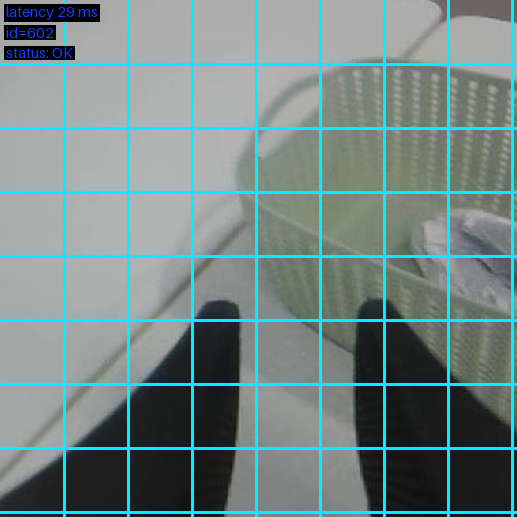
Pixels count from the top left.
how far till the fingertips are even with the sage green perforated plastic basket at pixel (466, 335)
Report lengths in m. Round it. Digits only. 0.13
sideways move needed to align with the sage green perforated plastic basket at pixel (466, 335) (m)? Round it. right by 0.07
